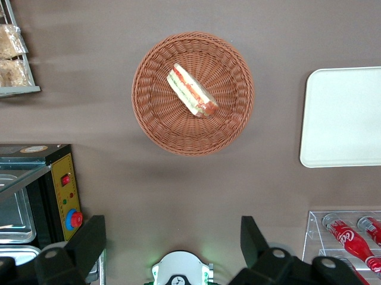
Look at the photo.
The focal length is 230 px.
[request] Determine the physical width of the basket at (154, 118).
[reply] 11.5 inches
[request] Estimate how far from the lens the basket at (154, 118) is.
[reply] 23.9 inches
